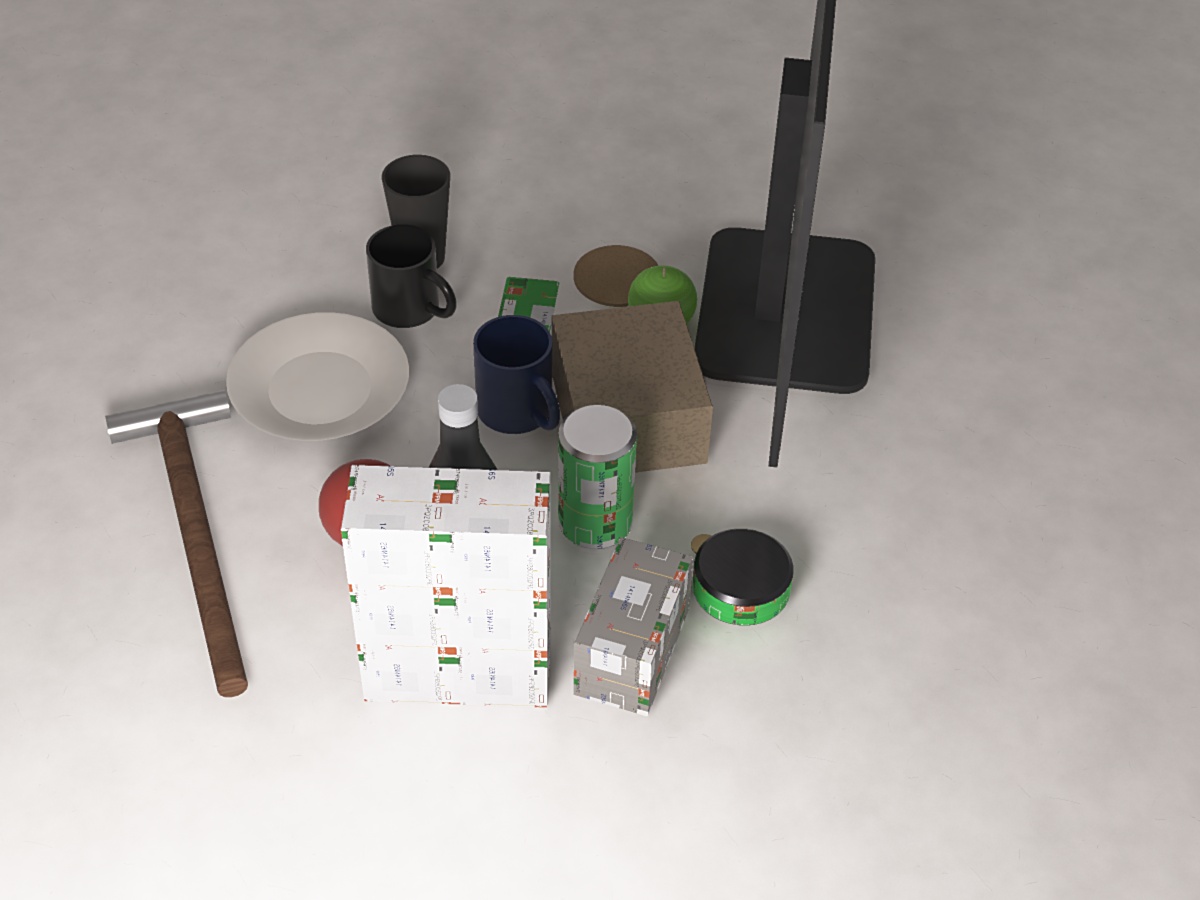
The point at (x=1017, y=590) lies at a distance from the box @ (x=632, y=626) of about 0.36 m.
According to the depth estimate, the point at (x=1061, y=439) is 1.68 m from the camera.
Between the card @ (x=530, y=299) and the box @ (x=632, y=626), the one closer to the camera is the box.
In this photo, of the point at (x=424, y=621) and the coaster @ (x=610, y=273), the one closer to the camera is the point at (x=424, y=621).
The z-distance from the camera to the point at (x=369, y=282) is 1.75 m.
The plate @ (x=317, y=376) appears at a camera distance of 1.71 m.
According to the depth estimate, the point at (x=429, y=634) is 1.39 m from the camera.
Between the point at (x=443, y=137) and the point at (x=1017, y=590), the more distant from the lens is the point at (x=443, y=137).
